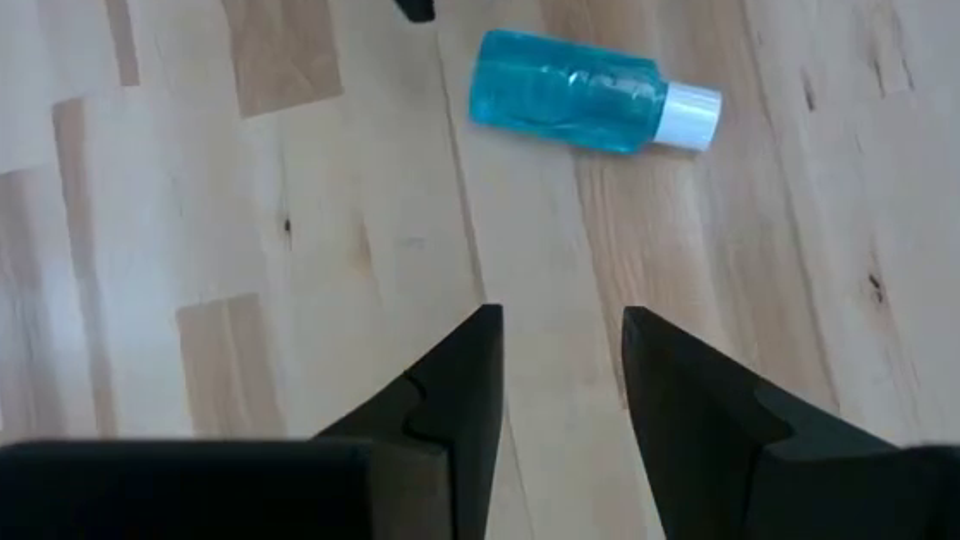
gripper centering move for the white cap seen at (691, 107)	0.05 m right, 0.03 m up.
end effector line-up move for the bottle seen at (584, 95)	0.02 m right, 0.03 m up.
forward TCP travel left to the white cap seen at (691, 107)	0.10 m.
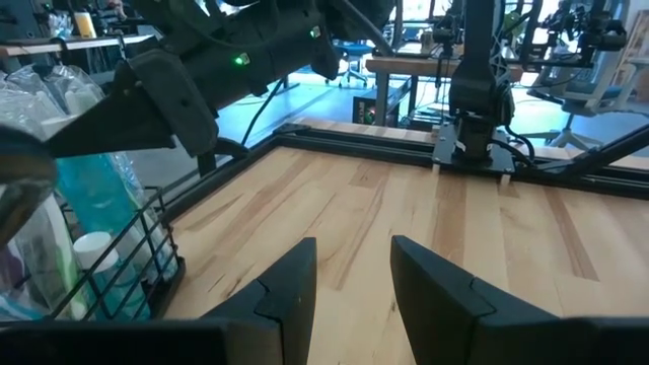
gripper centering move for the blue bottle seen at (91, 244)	0.17 m left, 0.06 m down.
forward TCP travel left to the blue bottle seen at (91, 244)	0.10 m.
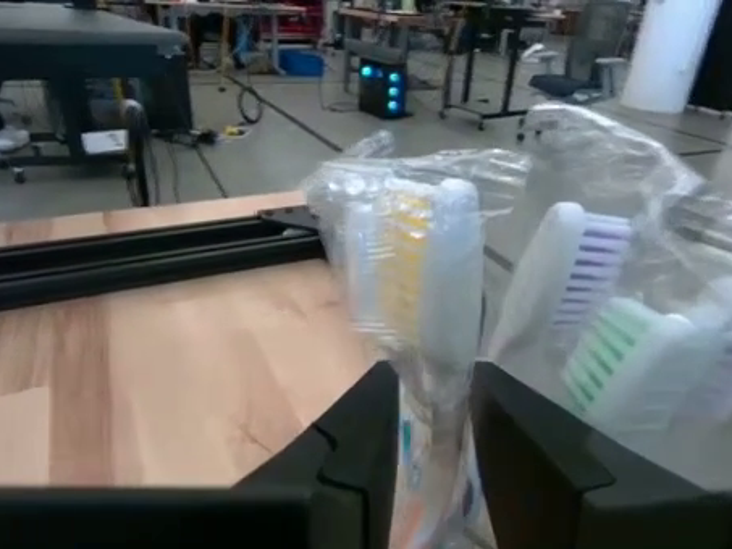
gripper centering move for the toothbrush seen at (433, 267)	0.00 m left, 0.03 m up.
